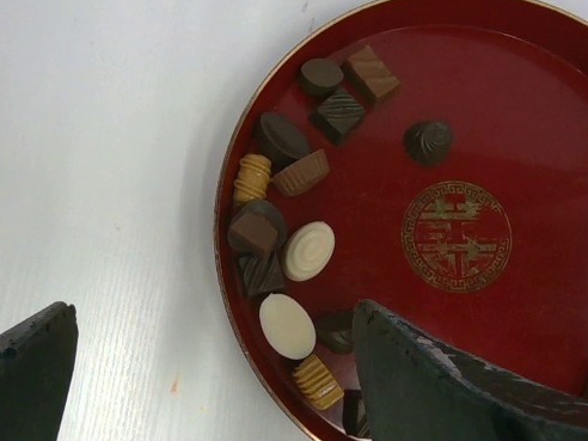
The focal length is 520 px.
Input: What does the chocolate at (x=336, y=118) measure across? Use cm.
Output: 2.8 centimetres
